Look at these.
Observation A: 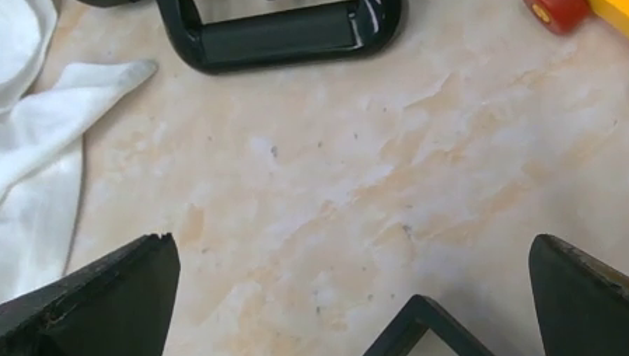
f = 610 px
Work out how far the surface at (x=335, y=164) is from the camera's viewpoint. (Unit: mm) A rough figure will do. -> Approximately 285 millimetres
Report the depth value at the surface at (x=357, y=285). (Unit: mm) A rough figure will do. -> Approximately 260 millimetres
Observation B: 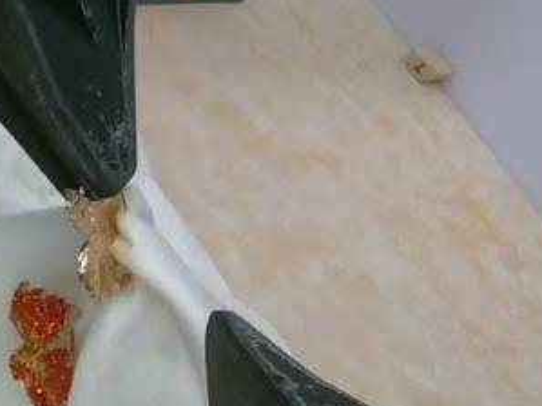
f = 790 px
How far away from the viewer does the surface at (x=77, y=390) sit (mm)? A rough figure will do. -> Approximately 209 millimetres
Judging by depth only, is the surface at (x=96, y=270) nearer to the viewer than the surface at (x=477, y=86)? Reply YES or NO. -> YES
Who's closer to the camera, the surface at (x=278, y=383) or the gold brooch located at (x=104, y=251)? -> The surface at (x=278, y=383)
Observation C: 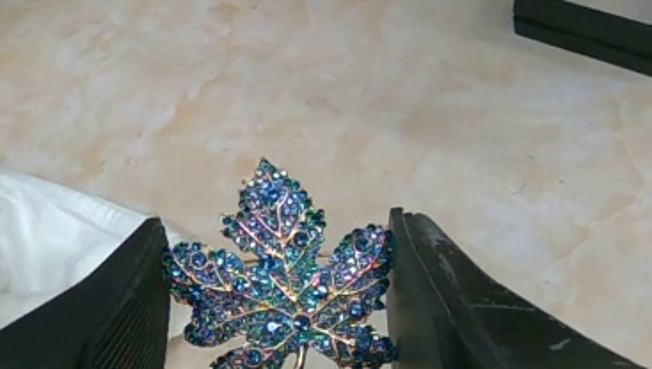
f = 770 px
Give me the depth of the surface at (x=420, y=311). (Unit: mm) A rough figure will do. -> Approximately 114 millimetres
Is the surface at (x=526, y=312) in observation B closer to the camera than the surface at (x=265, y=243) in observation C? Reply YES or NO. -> NO
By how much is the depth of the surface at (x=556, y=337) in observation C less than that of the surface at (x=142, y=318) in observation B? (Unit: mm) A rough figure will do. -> 116 millimetres
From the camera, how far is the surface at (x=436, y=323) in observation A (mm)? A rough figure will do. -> Approximately 220 millimetres
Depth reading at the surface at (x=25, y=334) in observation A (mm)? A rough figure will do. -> Approximately 89 millimetres
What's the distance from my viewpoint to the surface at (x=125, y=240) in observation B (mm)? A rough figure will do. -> Approximately 203 millimetres
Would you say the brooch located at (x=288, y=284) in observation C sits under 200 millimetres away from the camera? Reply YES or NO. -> YES
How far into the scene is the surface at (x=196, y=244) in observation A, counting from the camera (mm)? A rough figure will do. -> Approximately 312 millimetres
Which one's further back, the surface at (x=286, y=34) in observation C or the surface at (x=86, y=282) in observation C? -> The surface at (x=286, y=34) in observation C
